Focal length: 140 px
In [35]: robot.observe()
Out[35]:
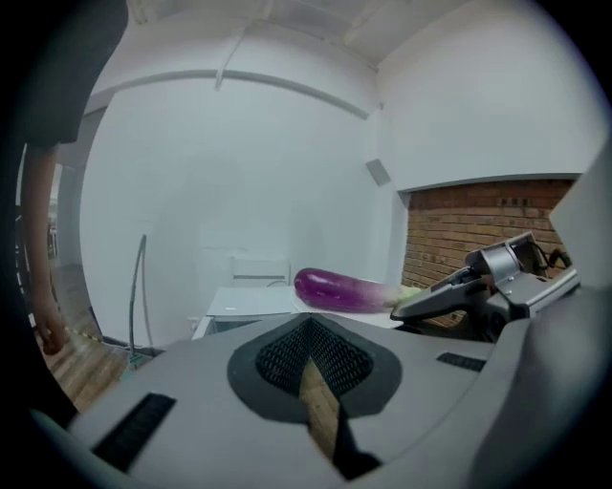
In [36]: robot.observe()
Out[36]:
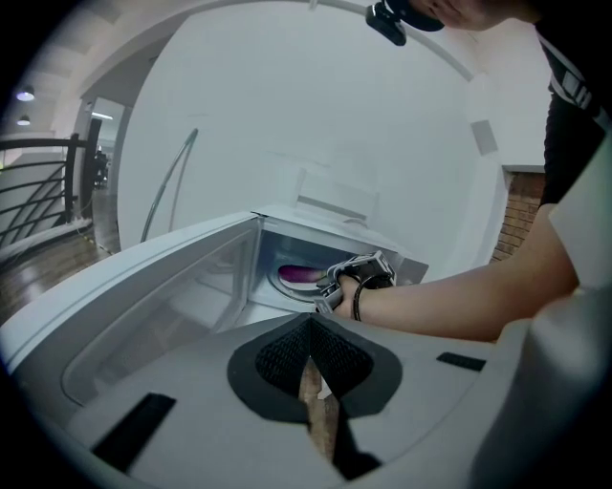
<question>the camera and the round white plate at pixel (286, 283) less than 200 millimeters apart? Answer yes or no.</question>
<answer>No.</answer>
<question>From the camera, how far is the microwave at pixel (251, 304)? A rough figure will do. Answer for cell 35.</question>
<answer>Approximately 592 millimeters.</answer>
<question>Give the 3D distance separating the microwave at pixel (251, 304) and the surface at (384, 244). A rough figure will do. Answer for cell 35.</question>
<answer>About 994 millimeters.</answer>
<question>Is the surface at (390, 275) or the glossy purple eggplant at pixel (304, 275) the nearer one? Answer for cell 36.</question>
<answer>The surface at (390, 275) sits closer.</answer>
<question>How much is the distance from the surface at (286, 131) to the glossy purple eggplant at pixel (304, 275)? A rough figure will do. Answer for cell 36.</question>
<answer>~571 millimeters</answer>
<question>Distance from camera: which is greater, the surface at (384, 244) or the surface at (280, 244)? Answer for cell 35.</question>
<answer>The surface at (384, 244) is deeper.</answer>
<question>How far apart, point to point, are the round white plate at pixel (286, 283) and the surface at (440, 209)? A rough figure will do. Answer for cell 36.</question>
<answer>Around 853 millimeters.</answer>
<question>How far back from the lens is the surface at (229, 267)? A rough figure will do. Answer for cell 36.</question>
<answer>Somewhere near 223 millimeters.</answer>
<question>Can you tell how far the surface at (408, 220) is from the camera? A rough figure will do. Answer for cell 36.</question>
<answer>Roughly 619 millimeters.</answer>
